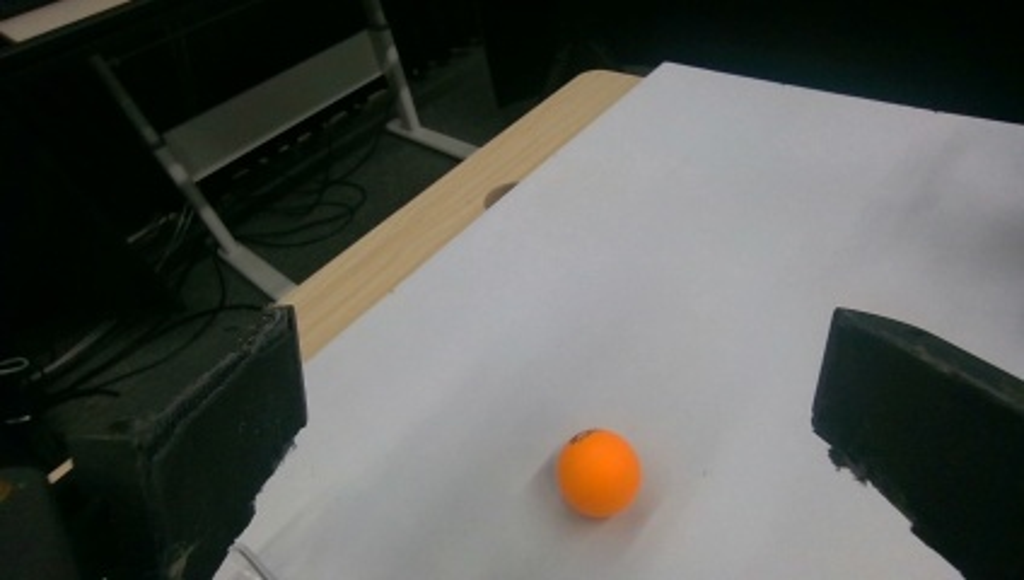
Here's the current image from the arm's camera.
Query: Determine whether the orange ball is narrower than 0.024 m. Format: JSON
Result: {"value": false}
